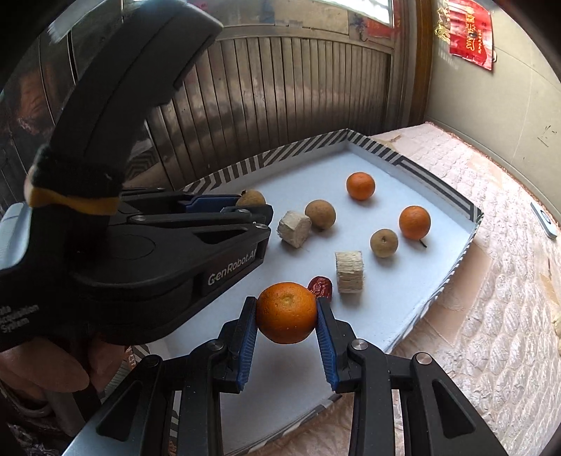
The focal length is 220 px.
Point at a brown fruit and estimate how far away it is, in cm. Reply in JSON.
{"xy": [322, 214], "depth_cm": 18.3}
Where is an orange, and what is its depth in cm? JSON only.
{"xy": [287, 310], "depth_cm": 10.2}
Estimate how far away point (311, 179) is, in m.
0.252
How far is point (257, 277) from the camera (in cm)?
17.3
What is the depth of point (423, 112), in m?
0.543
